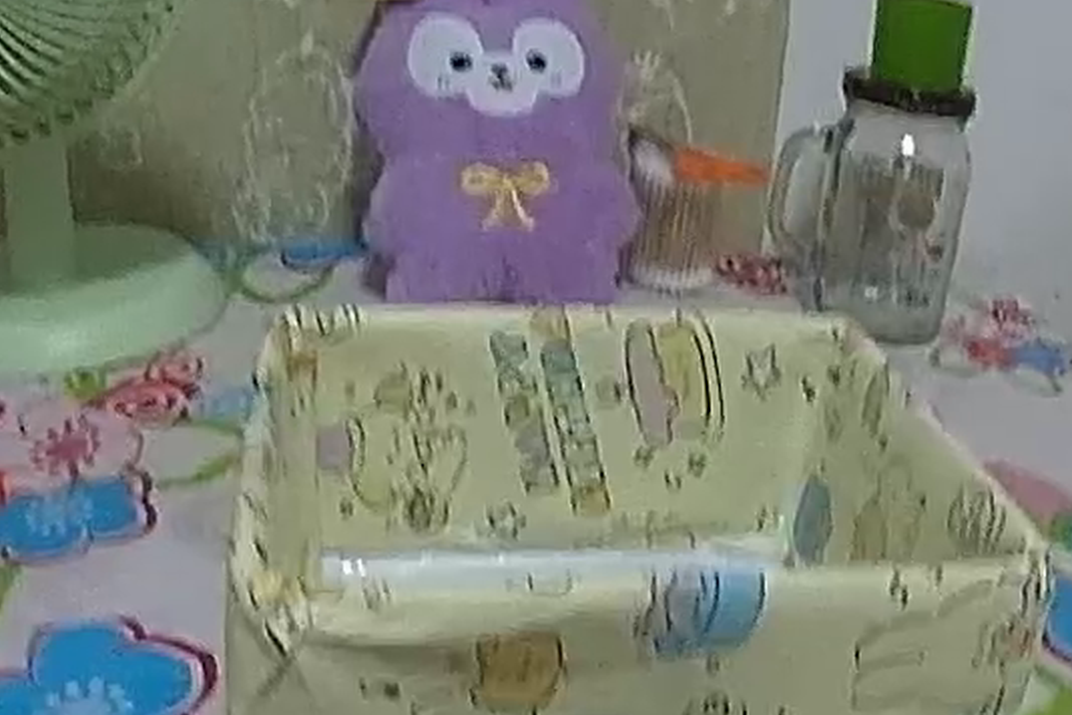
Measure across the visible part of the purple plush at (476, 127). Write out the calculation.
True size: about 13.5 cm
Opposite edges: (367, 136), (621, 117)
Size in pixels = sqrt((621 - 367)^2 + (136 - 117)^2) = 255 px
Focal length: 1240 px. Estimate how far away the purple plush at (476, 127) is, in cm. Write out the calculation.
Depth = focal length * true size / size in pixels = 1240 * 13.5 / 255 = 65.6 cm
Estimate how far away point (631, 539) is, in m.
0.43
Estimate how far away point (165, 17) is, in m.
0.49
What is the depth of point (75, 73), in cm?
48.3
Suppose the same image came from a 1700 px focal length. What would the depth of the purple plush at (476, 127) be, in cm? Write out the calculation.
Depth = focal length * true size / size in pixels = 1700 * 13.5 / 255 = 90.0 cm
